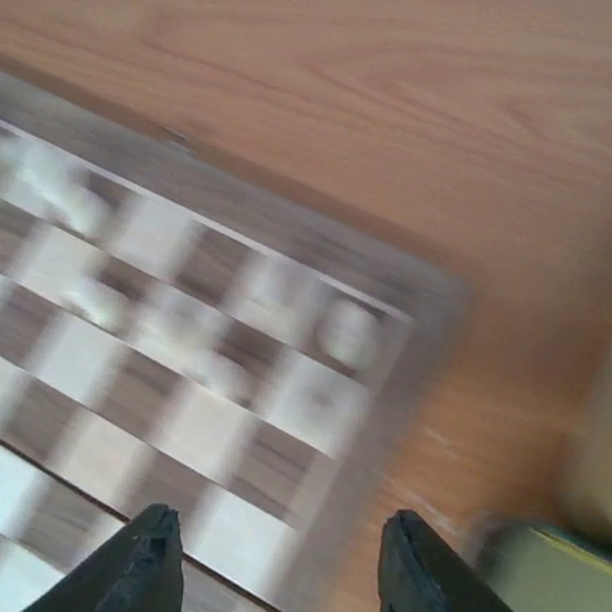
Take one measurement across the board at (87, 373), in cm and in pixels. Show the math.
Physical span ≈ 17.5 cm
Edge pixels: (7, 544), (190, 156)
Span in pixels = √((190 − 7)² + (544 − 156)²) = 429 px
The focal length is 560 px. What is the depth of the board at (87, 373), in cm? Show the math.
Depth = focal length × physical span / span in pixels = 560 × 17.5 / 429 = 22.8 cm
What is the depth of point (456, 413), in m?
0.235
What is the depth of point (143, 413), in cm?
22.1
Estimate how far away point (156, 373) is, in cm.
22.4
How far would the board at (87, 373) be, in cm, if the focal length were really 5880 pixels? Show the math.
Depth = focal length × physical span / span in pixels = 5880 × 17.5 / 429 = 239.9 cm
